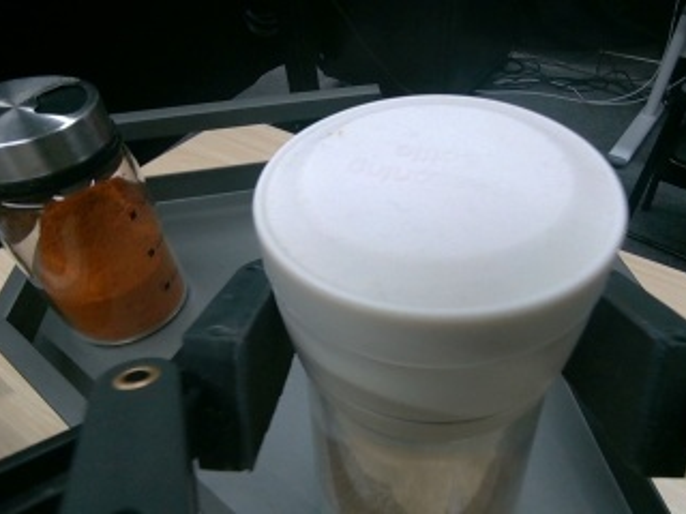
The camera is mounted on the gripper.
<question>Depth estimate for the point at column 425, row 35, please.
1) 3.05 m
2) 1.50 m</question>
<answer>2</answer>
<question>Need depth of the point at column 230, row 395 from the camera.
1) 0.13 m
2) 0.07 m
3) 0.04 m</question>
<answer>2</answer>
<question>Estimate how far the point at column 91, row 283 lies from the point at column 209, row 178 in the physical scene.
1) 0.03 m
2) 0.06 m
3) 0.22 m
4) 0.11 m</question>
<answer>4</answer>
